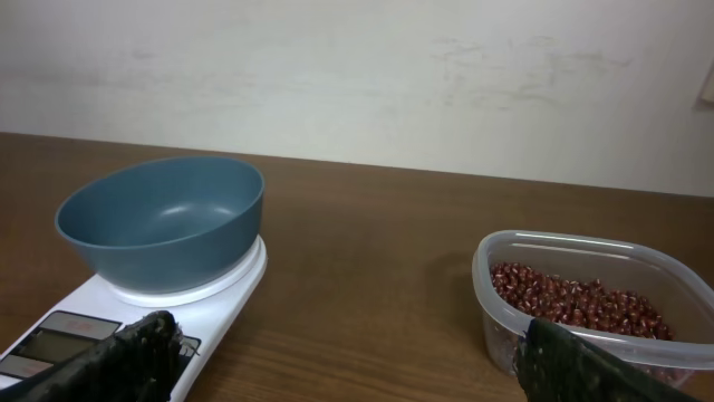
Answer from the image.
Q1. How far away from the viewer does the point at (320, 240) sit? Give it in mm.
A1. 439

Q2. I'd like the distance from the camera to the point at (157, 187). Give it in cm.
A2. 38.5

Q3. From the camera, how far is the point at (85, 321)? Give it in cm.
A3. 29.7

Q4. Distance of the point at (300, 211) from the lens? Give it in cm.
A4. 50.3

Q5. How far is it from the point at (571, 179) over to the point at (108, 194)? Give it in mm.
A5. 633

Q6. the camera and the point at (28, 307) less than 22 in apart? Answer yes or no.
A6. Yes

